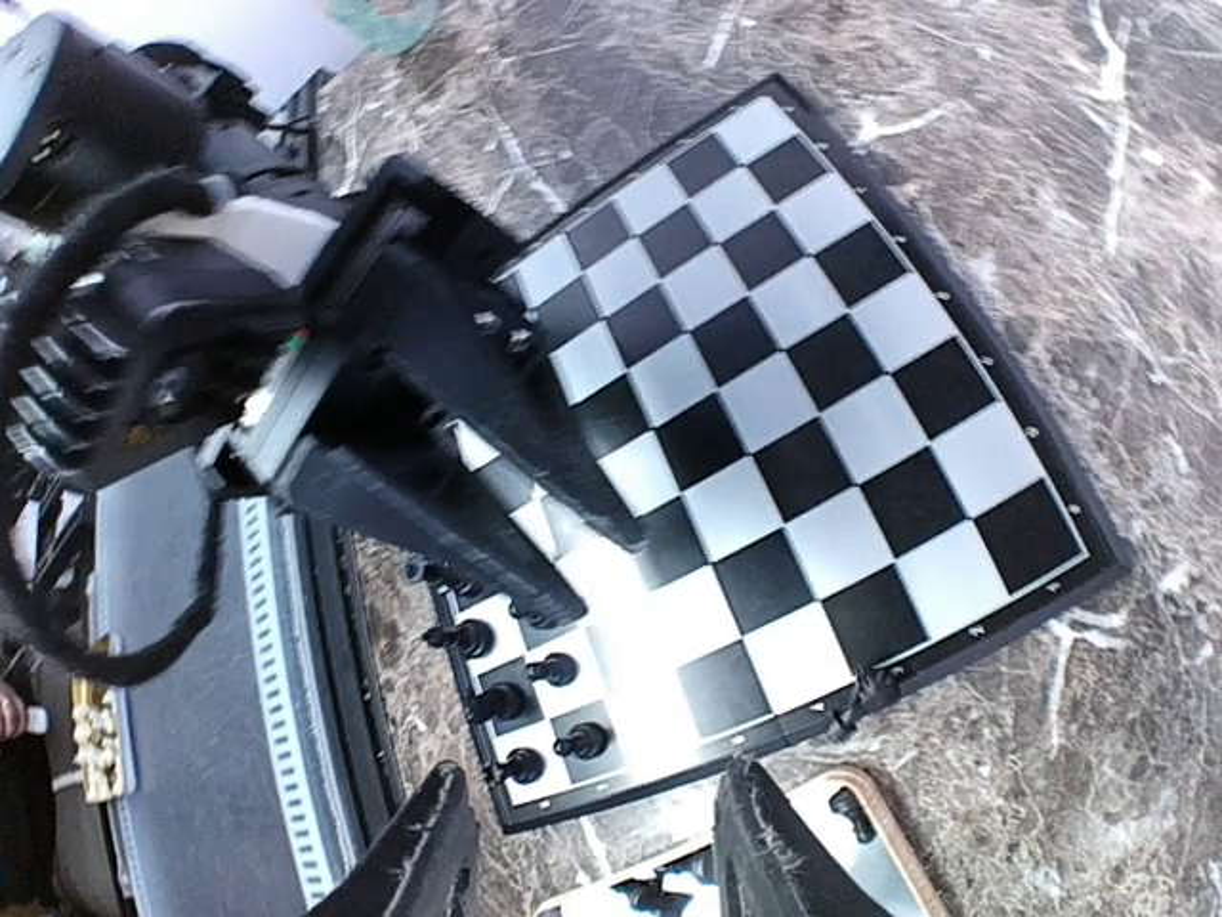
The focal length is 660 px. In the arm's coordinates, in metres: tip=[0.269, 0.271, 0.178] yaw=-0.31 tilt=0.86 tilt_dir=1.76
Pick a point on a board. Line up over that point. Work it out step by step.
Board: at (860, 495)
Going straight down, the gripper lands at: (797, 701)
Error right in the picture ≈ 0.028 m
Error up in the picture ≈ 0.074 m
Picture right, in the arm's axes = (cos(yaw), sin(yaw)) = (cos(-0.31), sin(-0.31)) = (0.952, -0.305)
Picture up, in the arm's axes = (-sin(yaw), cos(yaw)) = (0.305, 0.952)
Move = error right × picture right + error up × picture up = 0.028 × (0.952, -0.305) + 0.074 × (0.305, 0.952) = (0.049, 0.062) m
Goal = tip + move = (0.269, 0.271) + (0.049, 0.062) = (0.318, 0.333) m
Distance to move = √(0.049² + 0.062²) = 0.079 m
Already lined up (within 0.02 m)? 0.079 ≥ 0.02, so no
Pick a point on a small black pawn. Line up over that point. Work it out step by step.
Small black pawn: at (558, 669)
Going straight down, the gripper lands at: (797, 701)
Error right in the picture ≈ -0.100 m
Error up in the picture ≈ 0.013 m
Picture right, in the arm's axes = (cos(yaw), sin(yaw)) = (cos(-0.31), sin(-0.31)) = (0.952, -0.305)
Picture up, in the arm's axes = (-sin(yaw), cos(yaw)) = (0.305, 0.952)
Move = error right × picture right + error up × picture up = -0.100 × (0.952, -0.305) + 0.013 × (0.305, 0.952) = (-0.091, 0.043) m
Goal = tip + move = (0.269, 0.271) + (-0.091, 0.043) = (0.178, 0.314) m
Distance to move = √((-0.091)² + 0.043²) = 0.101 m
Already lined up (within 0.02 m)? 0.101 ≥ 0.02, so no
